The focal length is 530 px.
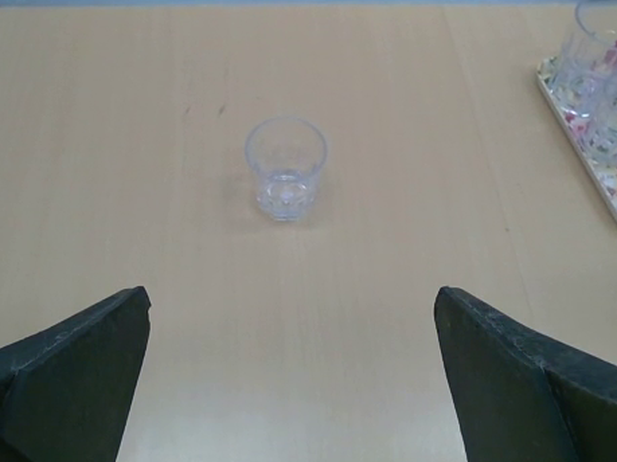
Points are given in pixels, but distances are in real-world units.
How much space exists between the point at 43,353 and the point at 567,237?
1.504ft

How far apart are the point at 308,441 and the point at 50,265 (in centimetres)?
24.9

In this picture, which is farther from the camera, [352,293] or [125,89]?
[125,89]

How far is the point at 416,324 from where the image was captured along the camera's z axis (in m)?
0.41

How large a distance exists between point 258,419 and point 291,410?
0.02 metres

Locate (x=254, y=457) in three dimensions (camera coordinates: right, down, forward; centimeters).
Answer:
(-3.7, 15.7, 36.1)

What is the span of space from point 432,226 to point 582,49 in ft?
0.72

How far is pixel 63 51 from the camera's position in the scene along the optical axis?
0.55m

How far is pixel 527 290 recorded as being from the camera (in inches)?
17.04

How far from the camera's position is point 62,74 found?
53.1 cm

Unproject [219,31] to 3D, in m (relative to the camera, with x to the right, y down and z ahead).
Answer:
(-0.096, -0.216, 0.571)

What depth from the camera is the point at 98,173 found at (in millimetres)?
473

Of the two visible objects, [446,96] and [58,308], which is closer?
[58,308]

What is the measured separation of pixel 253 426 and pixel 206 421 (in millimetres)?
34

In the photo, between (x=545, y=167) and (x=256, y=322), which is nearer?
(x=256, y=322)

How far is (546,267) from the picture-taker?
44.4cm

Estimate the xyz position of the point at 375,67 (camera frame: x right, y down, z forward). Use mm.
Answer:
(71, -171, 554)

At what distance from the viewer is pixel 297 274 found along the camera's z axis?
43.1 cm

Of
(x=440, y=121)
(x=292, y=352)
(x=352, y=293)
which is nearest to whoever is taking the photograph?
(x=292, y=352)

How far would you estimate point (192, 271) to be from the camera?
16.88 inches

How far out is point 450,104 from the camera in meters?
0.53

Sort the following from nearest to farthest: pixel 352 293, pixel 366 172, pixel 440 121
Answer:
pixel 352 293 < pixel 366 172 < pixel 440 121

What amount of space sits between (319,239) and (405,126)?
0.504ft
